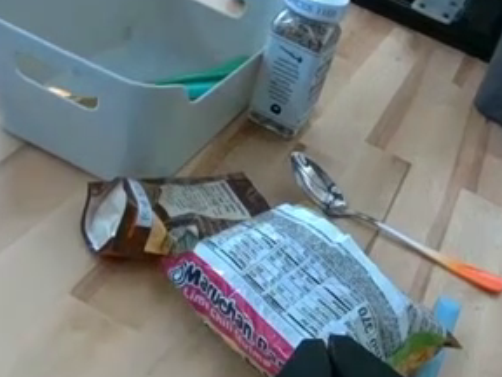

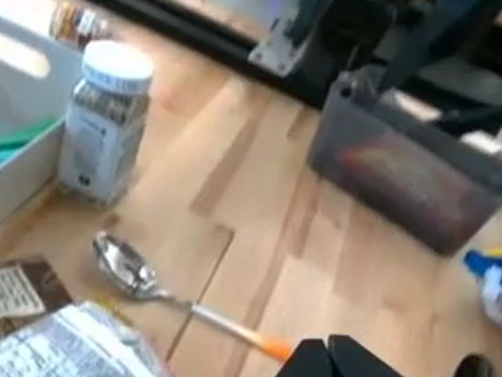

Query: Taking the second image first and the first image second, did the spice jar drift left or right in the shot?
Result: right
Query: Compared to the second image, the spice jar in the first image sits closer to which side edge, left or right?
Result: right
